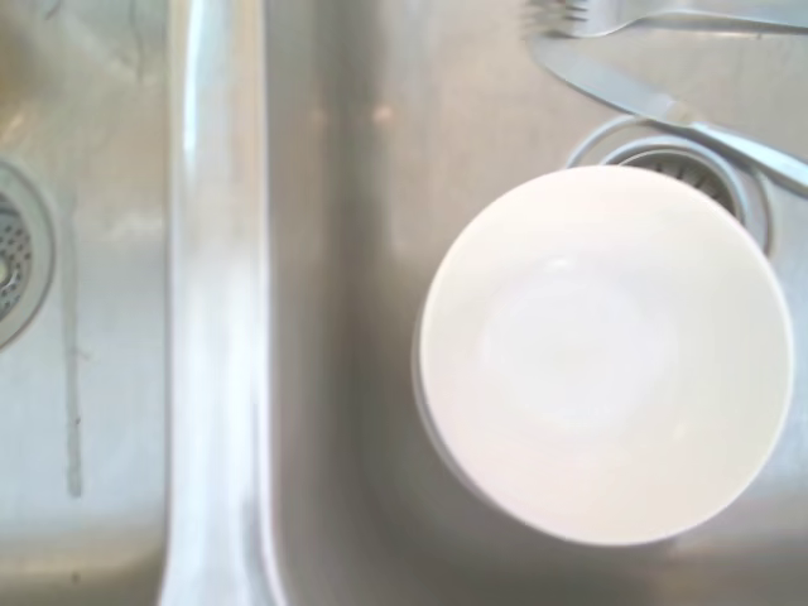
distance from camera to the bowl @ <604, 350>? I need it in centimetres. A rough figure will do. Roughly 35 centimetres.
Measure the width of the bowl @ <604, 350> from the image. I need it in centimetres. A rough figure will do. Roughly 16 centimetres.
